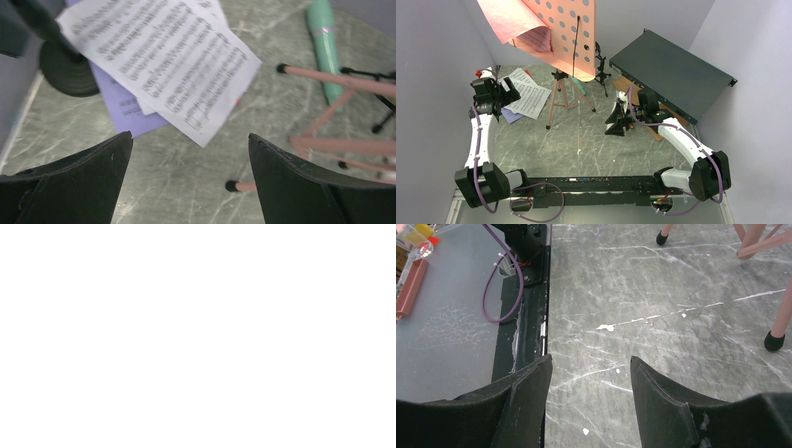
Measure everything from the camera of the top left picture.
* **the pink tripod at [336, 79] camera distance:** 28.7 centimeters
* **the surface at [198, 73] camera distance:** 36.2 centimeters
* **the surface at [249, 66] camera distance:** 39.0 centimeters
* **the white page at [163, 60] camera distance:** 34.4 centimeters
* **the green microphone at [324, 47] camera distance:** 41.2 centimeters
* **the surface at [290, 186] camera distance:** 8.1 centimeters
